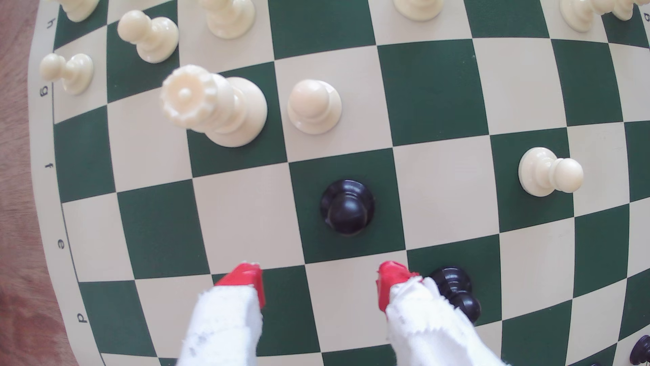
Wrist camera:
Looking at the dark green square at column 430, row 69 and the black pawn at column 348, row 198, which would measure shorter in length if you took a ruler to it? the black pawn
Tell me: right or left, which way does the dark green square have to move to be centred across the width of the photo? left
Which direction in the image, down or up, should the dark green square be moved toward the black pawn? down
